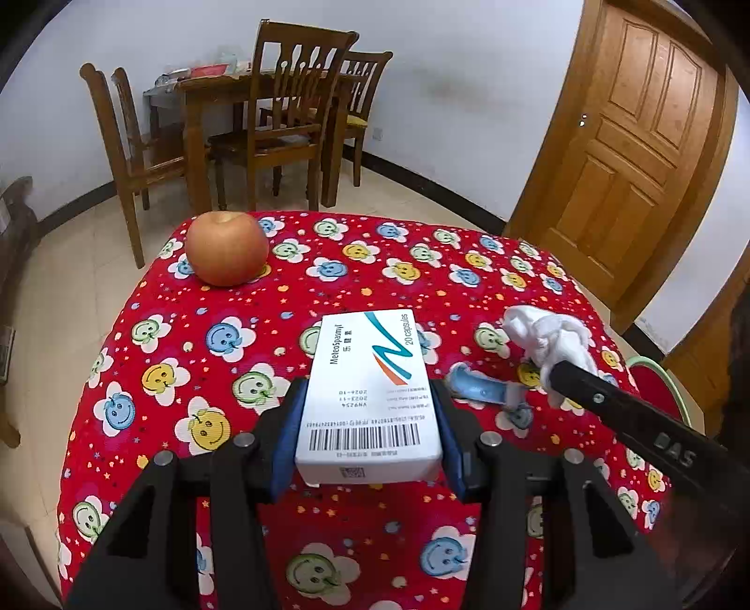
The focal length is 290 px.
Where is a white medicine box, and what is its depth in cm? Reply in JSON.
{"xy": [368, 426], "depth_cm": 9.4}
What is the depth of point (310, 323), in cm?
22.1
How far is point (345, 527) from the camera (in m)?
0.126
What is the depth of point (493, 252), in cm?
35.5
